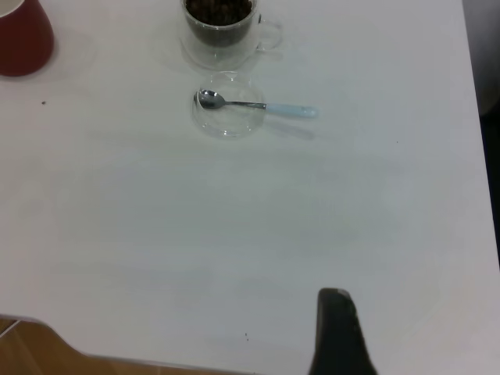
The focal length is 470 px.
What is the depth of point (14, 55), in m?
0.531
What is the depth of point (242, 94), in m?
0.572
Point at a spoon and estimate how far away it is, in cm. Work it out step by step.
Pixel: (211, 101)
Edge pixels: (197, 98), (314, 117)
Apparent size = sqrt((314 - 197)^2 + (117 - 98)^2) = 119 px
Actual size ≈ 13.9 cm
Distance = focal length * actual size / apparent size = 470 * 13.9 / 119 = 54.9 cm
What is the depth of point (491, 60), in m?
0.892
